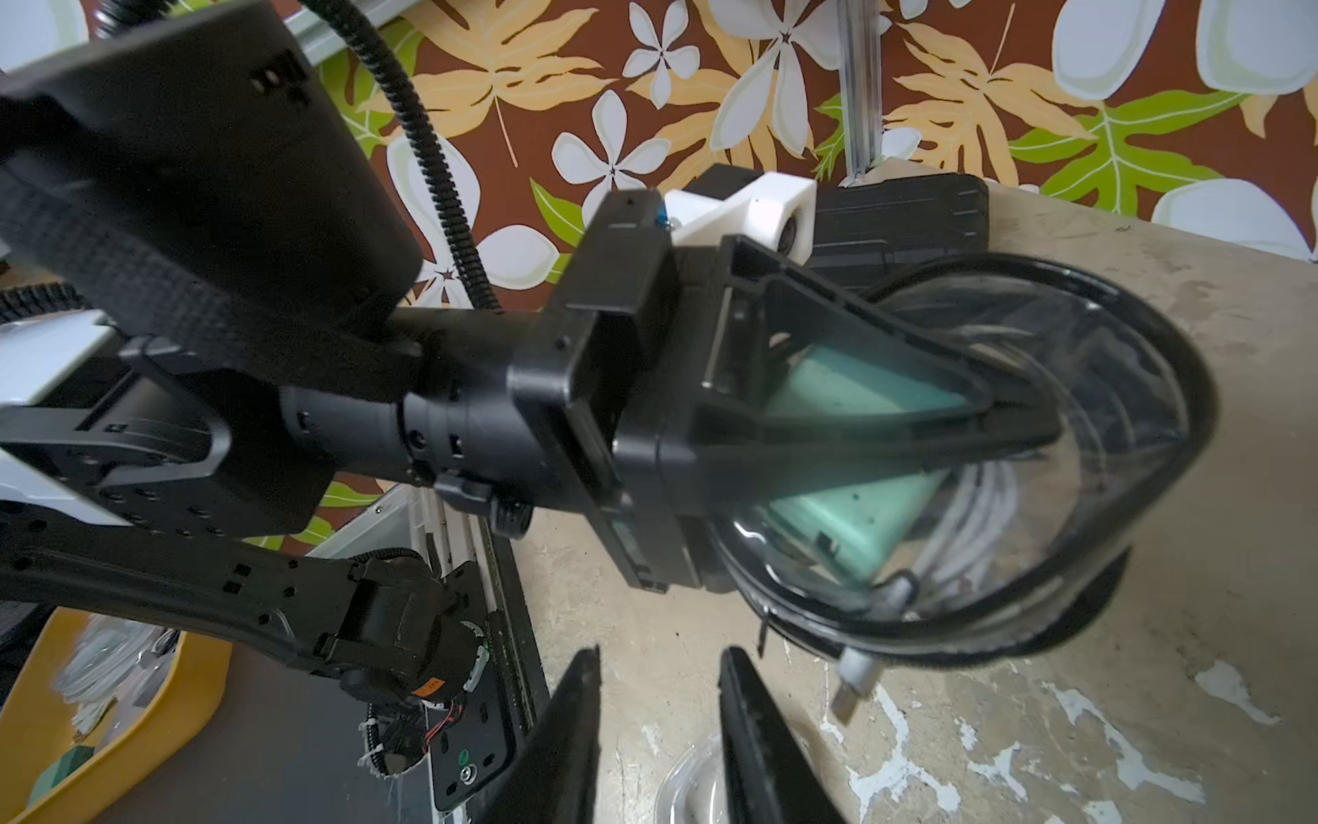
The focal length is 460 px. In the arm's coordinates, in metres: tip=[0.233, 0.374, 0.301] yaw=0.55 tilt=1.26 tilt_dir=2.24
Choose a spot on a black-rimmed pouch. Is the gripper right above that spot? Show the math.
Black-rimmed pouch: pixel (1106, 399)
Spot straight below the gripper: (822, 820)
Gap right in the image ≈ 0.100 m
Gap up in the image ≈ 0.039 m
Image right, in the arm's axes = (cos(yaw), sin(yaw)) = (cos(0.55), sin(0.55)) = (0.853, 0.523)
Image up, in the arm's axes = (-sin(yaw), cos(yaw)) = (-0.523, 0.853)
Move = gap right × image right + gap up × image up = 0.100 × (0.853, 0.523) + 0.039 × (-0.523, 0.853) = (0.065, 0.086) m
Goal = tip + move = (0.233, 0.374) + (0.065, 0.086) = (0.298, 0.460) m
Length of the move = √(0.065² + 0.086²) = 0.108 m
Lined up (within 0.02 m)? 0.108 ≥ 0.02, so no
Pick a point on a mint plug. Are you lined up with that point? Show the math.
Mint plug: pixel (841, 513)
Spot straight below the gripper: (822, 820)
Gap right in the image ≈ 0.042 m
Gap up in the image ≈ 0.023 m
Image right, in the arm's axes = (cos(yaw), sin(yaw)) = (cos(0.55), sin(0.55)) = (0.853, 0.523)
Image up, in the arm's axes = (-sin(yaw), cos(yaw)) = (-0.523, 0.853)
Move = gap right × image right + gap up × image up = 0.042 × (0.853, 0.523) + 0.023 × (-0.523, 0.853) = (0.024, 0.042) m
Goal = tip + move = (0.233, 0.374) + (0.024, 0.042) = (0.257, 0.416) m
Length of the move = √(0.024² + 0.042²) = 0.048 m
Lined up (within 0.02 m)? 0.048 ≥ 0.02, so no
